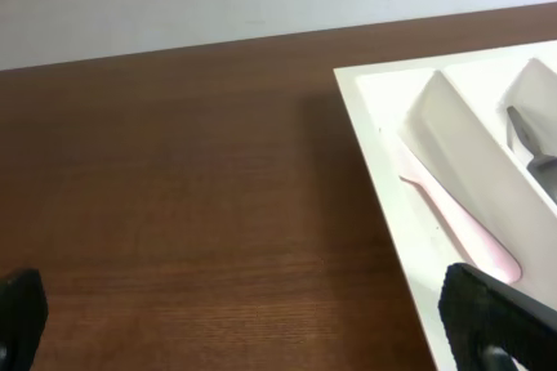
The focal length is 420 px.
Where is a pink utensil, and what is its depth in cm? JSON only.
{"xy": [486, 253], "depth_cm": 27.1}
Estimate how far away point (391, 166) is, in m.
0.294
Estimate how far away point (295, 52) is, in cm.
55.2
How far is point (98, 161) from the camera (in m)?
0.420
